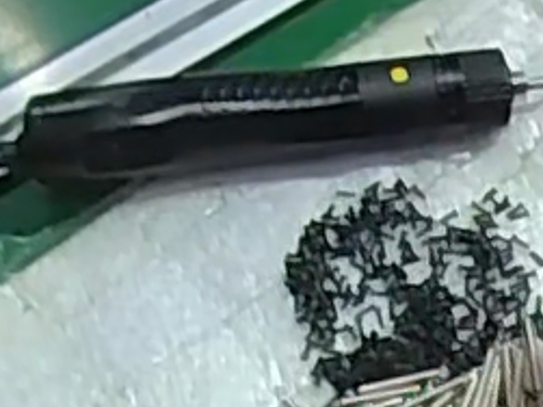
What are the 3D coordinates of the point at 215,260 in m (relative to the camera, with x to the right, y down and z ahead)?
(-0.022, 0.023, 0.487)

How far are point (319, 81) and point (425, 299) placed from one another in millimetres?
99

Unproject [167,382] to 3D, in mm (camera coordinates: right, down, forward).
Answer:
(-39, 68, 462)

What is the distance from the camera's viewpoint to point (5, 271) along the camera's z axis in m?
0.502

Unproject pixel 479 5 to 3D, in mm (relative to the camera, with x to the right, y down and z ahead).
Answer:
(94, -89, 541)

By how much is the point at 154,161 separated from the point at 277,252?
0.201 feet

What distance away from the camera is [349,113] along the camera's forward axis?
1.608 feet

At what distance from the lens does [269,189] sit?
1.650ft

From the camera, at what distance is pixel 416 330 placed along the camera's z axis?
0.463 meters

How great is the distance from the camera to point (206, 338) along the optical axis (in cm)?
46.9

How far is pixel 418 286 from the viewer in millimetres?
473

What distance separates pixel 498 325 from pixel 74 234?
176 mm

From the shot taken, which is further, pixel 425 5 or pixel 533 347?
pixel 425 5

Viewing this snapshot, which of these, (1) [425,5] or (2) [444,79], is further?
(1) [425,5]

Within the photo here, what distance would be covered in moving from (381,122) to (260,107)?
0.162ft

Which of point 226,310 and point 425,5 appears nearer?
point 226,310

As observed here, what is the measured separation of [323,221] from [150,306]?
0.078m

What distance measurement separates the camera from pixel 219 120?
19.42 inches

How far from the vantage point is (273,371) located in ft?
1.511

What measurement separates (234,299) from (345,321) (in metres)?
0.045

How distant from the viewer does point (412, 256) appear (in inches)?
18.89
